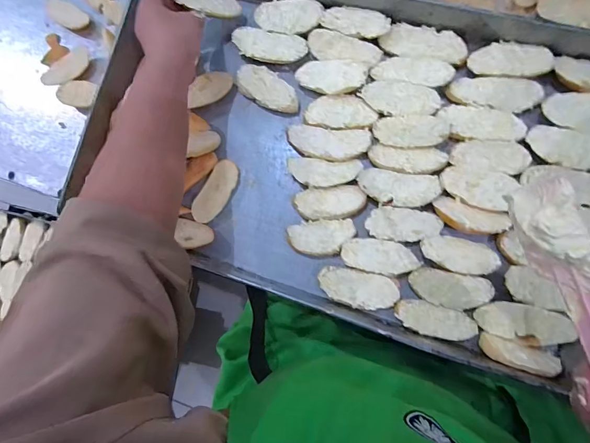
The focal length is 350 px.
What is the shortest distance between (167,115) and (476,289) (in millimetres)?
371

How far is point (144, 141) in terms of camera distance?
0.321 metres

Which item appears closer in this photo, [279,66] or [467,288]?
[467,288]

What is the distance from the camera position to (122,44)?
1.444ft

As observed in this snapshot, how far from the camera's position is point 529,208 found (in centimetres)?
23.0

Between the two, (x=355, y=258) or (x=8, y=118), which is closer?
(x=355, y=258)

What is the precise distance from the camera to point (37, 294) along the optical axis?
0.753ft

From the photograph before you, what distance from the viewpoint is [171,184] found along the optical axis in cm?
31.5

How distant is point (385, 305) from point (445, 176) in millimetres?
164

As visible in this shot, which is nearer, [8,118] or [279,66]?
[279,66]

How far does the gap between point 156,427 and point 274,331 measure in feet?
0.935

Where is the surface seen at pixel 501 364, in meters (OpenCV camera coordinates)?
(0.216, 0.149, 0.365)

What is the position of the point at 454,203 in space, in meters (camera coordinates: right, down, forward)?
(0.184, -0.020, 0.402)

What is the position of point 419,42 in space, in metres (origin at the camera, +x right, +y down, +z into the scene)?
(0.150, -0.215, 0.420)

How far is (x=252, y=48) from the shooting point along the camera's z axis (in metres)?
0.445

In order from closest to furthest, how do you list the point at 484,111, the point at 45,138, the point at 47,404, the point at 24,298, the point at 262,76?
the point at 47,404, the point at 24,298, the point at 484,111, the point at 262,76, the point at 45,138

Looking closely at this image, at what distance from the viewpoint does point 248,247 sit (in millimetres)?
449

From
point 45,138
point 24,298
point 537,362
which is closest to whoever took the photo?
point 24,298

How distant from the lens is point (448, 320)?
1.288 feet

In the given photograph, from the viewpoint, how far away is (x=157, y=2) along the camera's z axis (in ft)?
1.229

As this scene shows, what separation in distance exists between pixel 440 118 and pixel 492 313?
8.97 inches

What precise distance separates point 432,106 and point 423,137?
4.0 centimetres

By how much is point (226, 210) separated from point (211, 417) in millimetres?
273
